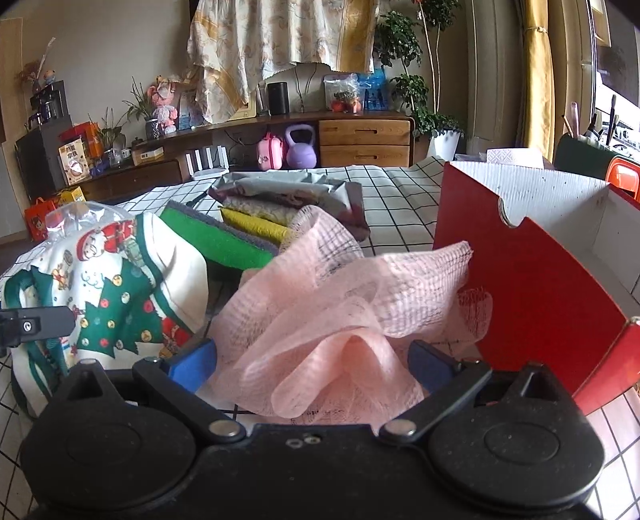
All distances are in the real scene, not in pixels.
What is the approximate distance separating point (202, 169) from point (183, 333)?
72.44 inches

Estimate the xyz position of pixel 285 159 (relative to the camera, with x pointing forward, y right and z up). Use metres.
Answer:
(1.621, -0.172, 0.651)

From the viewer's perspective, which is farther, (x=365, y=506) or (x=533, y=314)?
(x=533, y=314)

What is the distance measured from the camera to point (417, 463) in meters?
0.05

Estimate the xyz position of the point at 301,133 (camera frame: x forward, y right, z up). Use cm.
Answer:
(154.2, -7.6, 77.6)

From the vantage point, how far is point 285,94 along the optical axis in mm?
1573

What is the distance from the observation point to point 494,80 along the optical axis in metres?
1.14

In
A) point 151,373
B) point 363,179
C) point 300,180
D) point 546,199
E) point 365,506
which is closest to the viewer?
point 365,506

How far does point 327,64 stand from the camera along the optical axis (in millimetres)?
1395

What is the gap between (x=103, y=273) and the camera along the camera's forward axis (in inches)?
6.15

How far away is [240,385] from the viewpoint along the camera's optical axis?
127 mm

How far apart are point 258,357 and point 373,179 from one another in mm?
456

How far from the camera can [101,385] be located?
0.06 metres

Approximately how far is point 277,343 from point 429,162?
21.66 inches

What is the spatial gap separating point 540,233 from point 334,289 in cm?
11.5

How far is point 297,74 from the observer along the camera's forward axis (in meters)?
1.56

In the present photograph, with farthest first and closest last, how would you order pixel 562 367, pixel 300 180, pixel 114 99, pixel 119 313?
pixel 114 99, pixel 300 180, pixel 119 313, pixel 562 367

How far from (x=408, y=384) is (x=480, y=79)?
1.79 meters

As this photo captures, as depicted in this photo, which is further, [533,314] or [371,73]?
[371,73]

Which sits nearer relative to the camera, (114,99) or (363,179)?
(363,179)

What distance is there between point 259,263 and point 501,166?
24.0cm

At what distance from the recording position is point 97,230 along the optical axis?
0.16m

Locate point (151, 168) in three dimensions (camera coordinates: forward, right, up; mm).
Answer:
(1574, -1020, 647)
